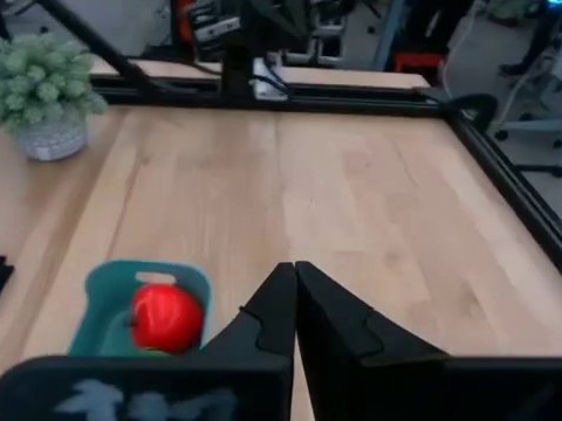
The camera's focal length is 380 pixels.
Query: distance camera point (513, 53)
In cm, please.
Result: 329.5 cm
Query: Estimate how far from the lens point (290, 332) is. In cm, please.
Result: 6.5 cm
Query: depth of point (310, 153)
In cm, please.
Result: 55.2 cm
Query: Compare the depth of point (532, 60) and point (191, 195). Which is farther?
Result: Point (532, 60)
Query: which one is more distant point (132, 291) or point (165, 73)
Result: Point (165, 73)
